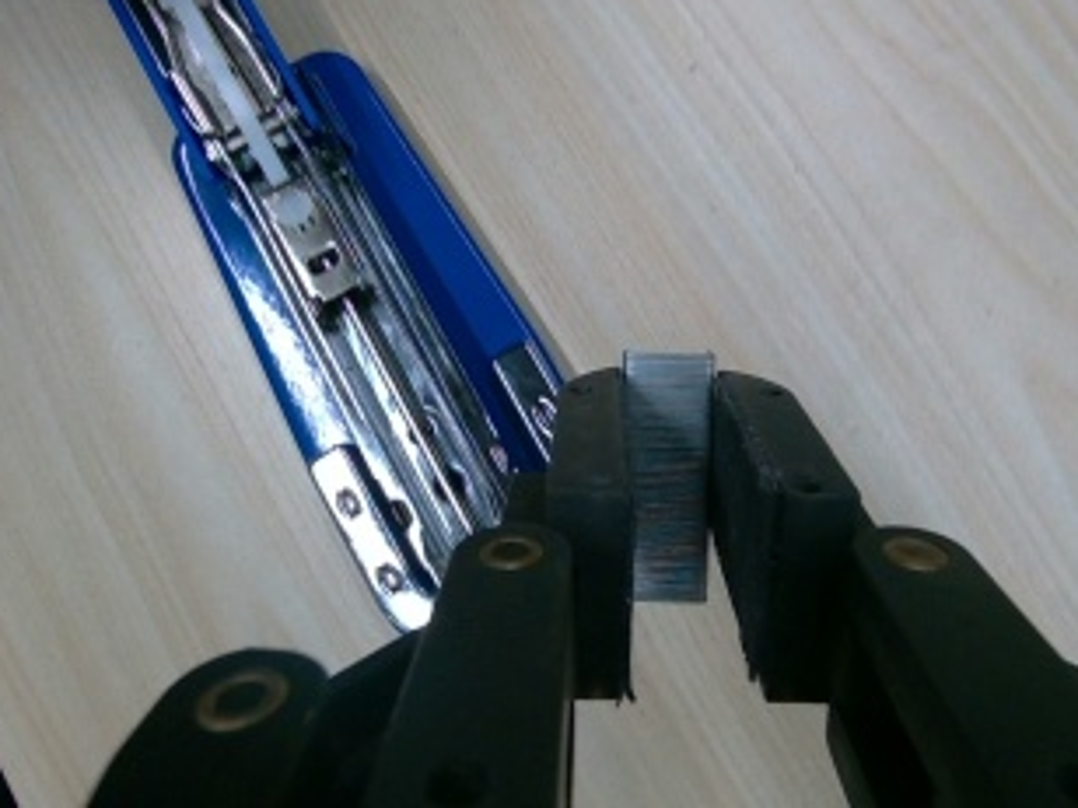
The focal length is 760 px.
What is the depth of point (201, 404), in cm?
17.5
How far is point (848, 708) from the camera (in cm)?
7.2
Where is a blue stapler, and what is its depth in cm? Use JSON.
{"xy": [411, 376], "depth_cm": 14.9}
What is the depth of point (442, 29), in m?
0.18
